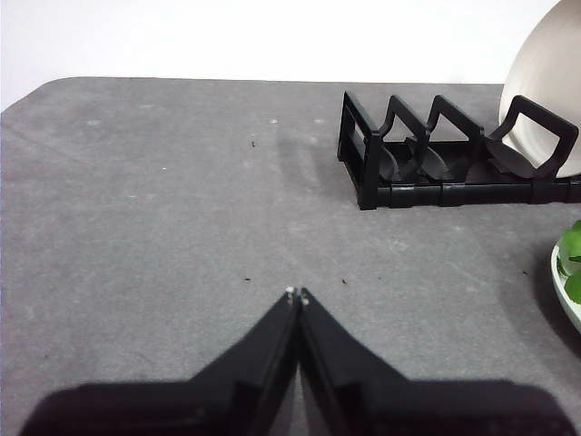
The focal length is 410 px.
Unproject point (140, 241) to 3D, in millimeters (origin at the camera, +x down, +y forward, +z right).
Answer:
(19, 341, -129)

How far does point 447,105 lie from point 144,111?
0.401 metres

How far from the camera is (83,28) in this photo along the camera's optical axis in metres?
0.661

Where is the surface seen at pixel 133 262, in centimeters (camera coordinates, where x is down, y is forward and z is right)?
(3.4, 32.0, -12.6)

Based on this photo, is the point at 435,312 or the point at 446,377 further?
the point at 435,312

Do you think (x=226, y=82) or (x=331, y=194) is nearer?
(x=331, y=194)

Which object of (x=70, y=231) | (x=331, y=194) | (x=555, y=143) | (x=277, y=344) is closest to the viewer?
(x=277, y=344)

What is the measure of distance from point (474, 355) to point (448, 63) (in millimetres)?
638

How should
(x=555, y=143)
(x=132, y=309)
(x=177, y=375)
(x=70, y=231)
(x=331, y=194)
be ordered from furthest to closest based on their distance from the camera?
(x=555, y=143), (x=331, y=194), (x=70, y=231), (x=132, y=309), (x=177, y=375)

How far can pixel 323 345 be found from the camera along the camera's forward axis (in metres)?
0.091

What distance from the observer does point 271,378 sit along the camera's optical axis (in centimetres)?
8.3

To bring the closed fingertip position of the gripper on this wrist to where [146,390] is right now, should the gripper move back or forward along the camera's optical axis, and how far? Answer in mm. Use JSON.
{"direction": "back", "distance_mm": 77}

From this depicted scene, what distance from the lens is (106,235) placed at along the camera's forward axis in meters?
0.345

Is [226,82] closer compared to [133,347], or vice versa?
[133,347]

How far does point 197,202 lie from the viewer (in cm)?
39.3

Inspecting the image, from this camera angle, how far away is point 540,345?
27.1 centimetres

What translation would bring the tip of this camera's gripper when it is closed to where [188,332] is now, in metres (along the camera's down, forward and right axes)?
(0.047, 0.134, -0.070)

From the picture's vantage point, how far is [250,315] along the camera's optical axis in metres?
0.280

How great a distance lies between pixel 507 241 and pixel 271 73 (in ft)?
1.687

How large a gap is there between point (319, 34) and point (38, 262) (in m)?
0.571

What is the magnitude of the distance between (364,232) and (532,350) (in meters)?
0.154

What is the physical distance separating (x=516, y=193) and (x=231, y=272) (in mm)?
296

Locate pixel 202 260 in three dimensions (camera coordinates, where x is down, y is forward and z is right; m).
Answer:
(0.033, 0.325, -0.074)

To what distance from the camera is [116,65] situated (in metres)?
0.698

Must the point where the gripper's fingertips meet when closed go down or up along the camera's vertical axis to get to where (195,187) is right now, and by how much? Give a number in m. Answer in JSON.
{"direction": "up", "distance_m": 0.058}

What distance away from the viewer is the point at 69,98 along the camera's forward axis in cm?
61.2

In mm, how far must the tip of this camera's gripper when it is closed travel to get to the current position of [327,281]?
182
